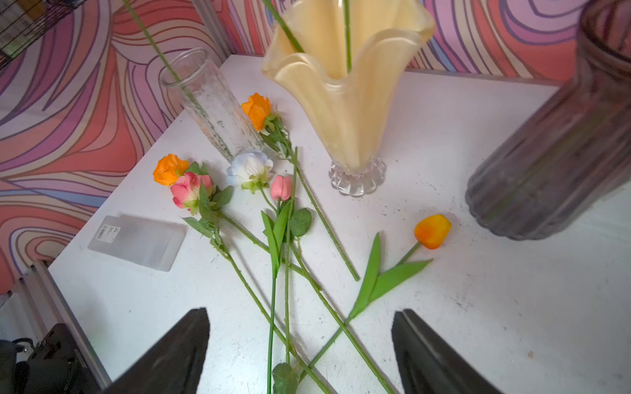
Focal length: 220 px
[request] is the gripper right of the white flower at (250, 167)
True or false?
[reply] true
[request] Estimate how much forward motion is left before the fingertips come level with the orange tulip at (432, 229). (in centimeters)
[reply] about 17.7 cm
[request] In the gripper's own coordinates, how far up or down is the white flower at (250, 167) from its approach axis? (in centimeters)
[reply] down: 4.2 cm
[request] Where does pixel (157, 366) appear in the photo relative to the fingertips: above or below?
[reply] below
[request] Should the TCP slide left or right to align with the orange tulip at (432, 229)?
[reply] right
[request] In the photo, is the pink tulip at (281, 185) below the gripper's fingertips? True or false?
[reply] false
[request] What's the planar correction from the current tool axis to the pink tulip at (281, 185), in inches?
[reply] left: 1.7 in / down: 2.6 in
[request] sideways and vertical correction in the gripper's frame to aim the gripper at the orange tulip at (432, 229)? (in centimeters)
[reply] right: 16.4 cm / down: 7.5 cm
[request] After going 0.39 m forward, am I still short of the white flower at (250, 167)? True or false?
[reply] false
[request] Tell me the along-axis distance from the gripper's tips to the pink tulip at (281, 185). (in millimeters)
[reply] about 284 mm
